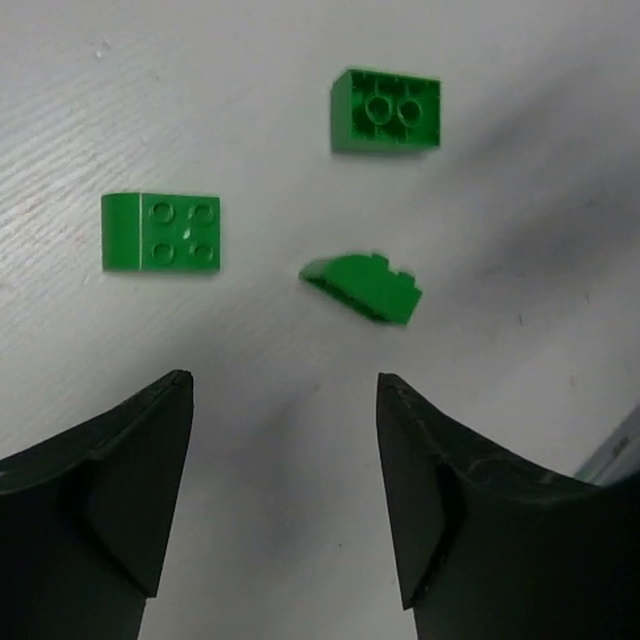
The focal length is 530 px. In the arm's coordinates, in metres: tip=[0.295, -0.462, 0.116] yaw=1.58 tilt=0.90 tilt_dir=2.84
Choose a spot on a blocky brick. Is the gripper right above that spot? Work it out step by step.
Blocky brick: pixel (387, 110)
Going straight down, the gripper lands at: (214, 353)
Error right in the picture ≈ 0.074 m
Error up in the picture ≈ 0.111 m
Picture right, in the arm's axes = (cos(yaw), sin(yaw)) = (cos(1.58), sin(1.58)) = (-0.009, 1.000)
Picture up, in the arm's axes = (-sin(yaw), cos(yaw)) = (-1.000, -0.009)
Move = error right · picture right + error up · picture up = 0.074 · (-0.009, 1.000) + 0.111 · (-1.000, -0.009) = (-0.112, 0.073) m
Target = tip + move = (0.295, -0.462) + (-0.112, 0.073) = (0.183, -0.389) m
Length of the move = √((-0.112)² + 0.073²) = 0.134 m
Lined up (within 0.02 m)? 0.134 ≥ 0.02, so no
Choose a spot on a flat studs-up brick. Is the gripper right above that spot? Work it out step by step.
Flat studs-up brick: pixel (162, 232)
Going straight down, the gripper lands at: (214, 353)
Error right in the picture ≈ -0.025 m
Error up in the picture ≈ 0.052 m
Picture right, in the arm's axes = (cos(yaw), sin(yaw)) = (cos(1.58), sin(1.58)) = (-0.009, 1.000)
Picture up, in the arm's axes = (-sin(yaw), cos(yaw)) = (-1.000, -0.009)
Move = error right · picture right + error up · picture up = -0.025 · (-0.009, 1.000) + 0.052 · (-1.000, -0.009) = (-0.052, -0.025) m
Target = tip + move = (0.295, -0.462) + (-0.052, -0.025) = (0.243, -0.487) m
Length of the move = √((-0.052)² + (-0.025)²) = 0.058 m
Lined up (within 0.02 m)? 0.058 ≥ 0.02, so no
